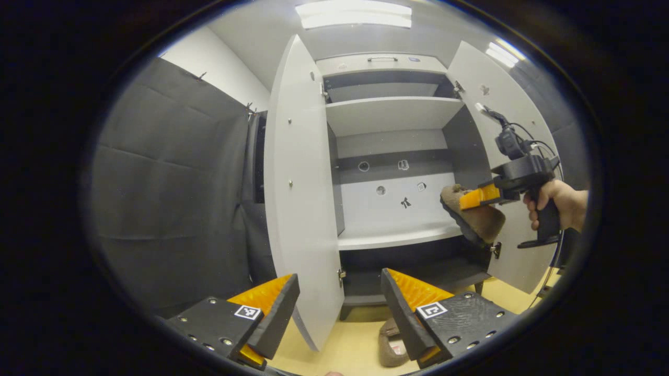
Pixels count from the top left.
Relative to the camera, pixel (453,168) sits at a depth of 560 mm.
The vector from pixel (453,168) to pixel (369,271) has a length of 577 mm.
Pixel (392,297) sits 98 mm from the camera.
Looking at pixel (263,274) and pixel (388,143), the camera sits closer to pixel (388,143).
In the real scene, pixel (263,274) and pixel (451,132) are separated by 1579 mm, point to point.
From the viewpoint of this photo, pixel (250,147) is 1252 mm away.
